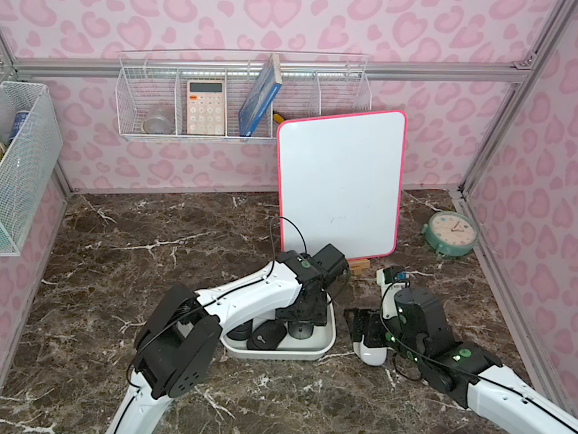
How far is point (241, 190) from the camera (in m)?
1.259
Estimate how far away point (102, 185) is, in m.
1.265
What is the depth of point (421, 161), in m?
1.199
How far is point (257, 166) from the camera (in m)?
1.216
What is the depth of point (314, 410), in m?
0.841
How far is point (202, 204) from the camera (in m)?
1.210
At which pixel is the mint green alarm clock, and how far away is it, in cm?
(449, 234), 109.0 cm
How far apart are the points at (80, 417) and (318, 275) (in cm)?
56.3
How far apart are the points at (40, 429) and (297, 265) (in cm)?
60.8
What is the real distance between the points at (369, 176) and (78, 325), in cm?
74.0
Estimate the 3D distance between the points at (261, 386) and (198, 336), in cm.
40.7
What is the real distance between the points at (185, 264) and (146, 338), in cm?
50.8
